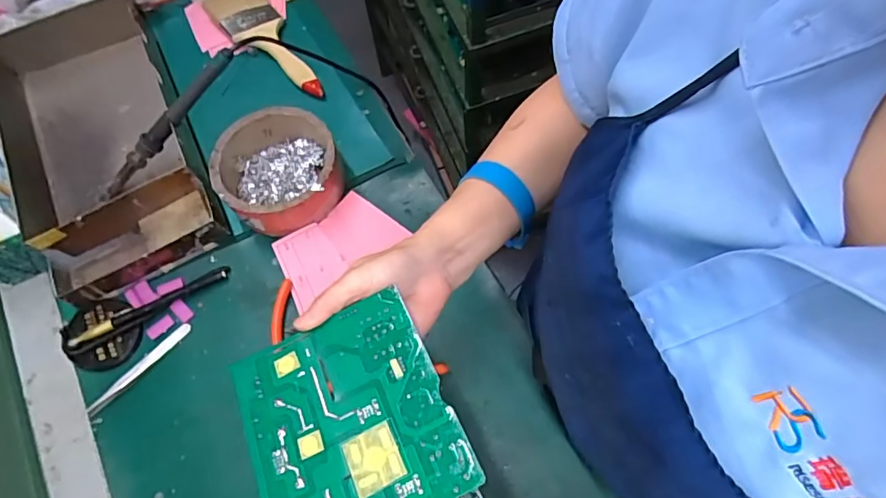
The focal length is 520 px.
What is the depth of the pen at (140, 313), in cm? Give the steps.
Edge pixels: (64, 346), (229, 276)
Actual span across the line of sight ≈ 17.4 cm
Span in pixels = √((229 - 64)² + (346 - 276)²) = 179 px
Depth = focal length · actual span / span in pixels = 520 · 17.4 / 179 = 50.5 cm
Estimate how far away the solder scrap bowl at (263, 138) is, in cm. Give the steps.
Edge pixels: (208, 169), (343, 169)
Actual span across the line of sight ≈ 13.8 cm
Span in pixels = 343 - 208 = 135 px
Depth = focal length · actual span / span in pixels = 520 · 13.8 / 135 = 53.2 cm
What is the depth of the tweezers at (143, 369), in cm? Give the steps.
Edge pixels: (87, 415), (190, 324)
Actual span across the line of sight ≈ 12.8 cm
Span in pixels = √((190 - 87)² + (415 - 324)²) = 137 px
Depth = focal length · actual span / span in pixels = 520 · 12.8 / 137 = 48.6 cm
